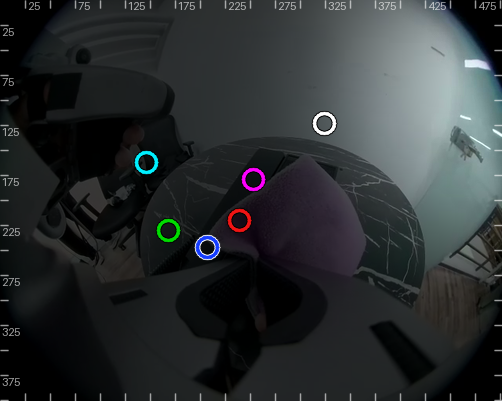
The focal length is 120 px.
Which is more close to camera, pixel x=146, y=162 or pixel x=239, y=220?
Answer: Pixel x=239, y=220, I think.
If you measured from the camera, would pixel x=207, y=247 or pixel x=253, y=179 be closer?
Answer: I'd say pixel x=207, y=247.
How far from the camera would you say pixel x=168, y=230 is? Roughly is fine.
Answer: Roughly 19 centimeters.
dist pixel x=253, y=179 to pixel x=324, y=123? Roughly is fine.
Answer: Just about 63 centimeters.
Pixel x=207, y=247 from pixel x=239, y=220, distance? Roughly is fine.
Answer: It's about 5 centimeters.
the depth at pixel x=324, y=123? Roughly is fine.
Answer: About 50 centimeters.
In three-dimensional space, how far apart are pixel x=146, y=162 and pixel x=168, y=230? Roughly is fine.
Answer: I'd say 139 centimeters.
